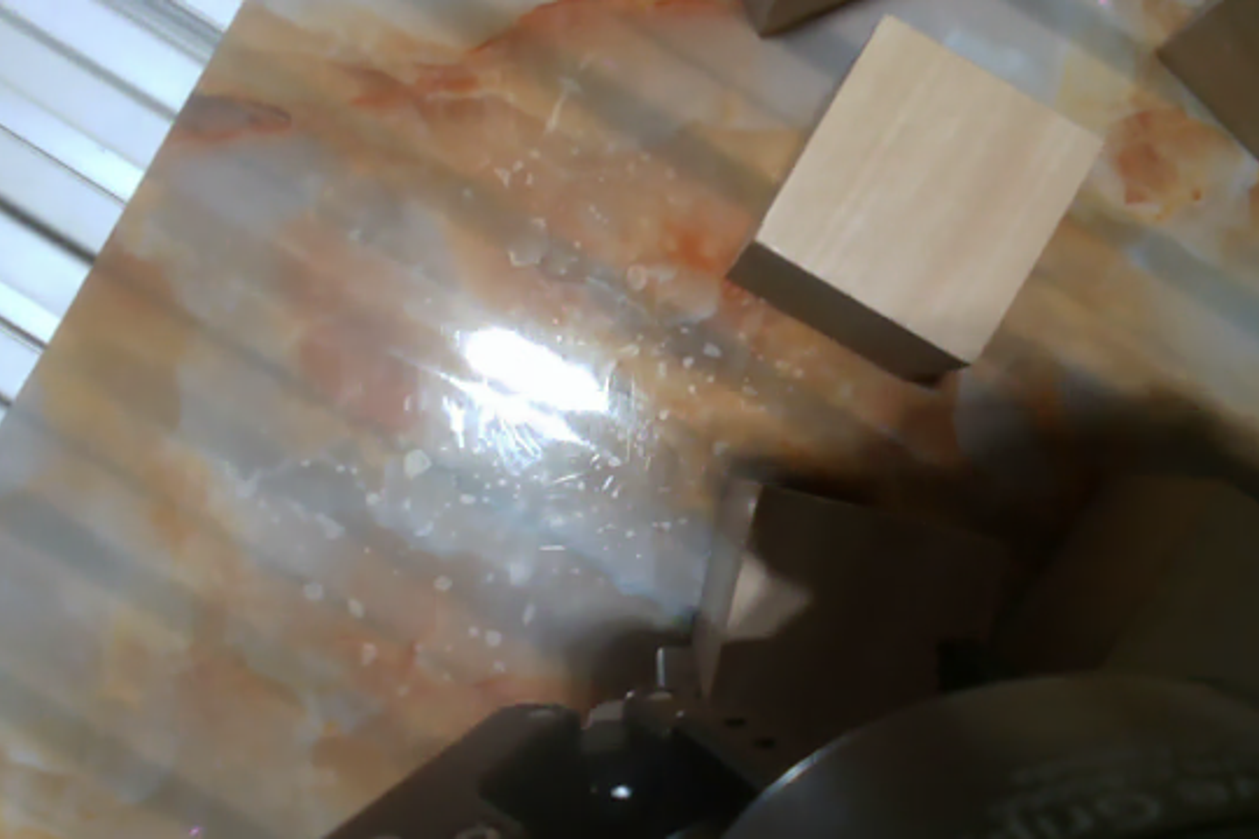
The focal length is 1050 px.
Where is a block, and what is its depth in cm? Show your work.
Pixel: (924, 196)
Endpoints: (839, 341), (994, 78)
Apparent span = √((994 − 839)² + (341 − 78)²) = 305 px
Physical span ≈ 7.5 cm
Depth = focal length × physical span / apparent span = 1050 × 7.5 / 305 = 25.8 cm
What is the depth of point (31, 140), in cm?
29.6
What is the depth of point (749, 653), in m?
0.239
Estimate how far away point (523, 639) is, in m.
0.295
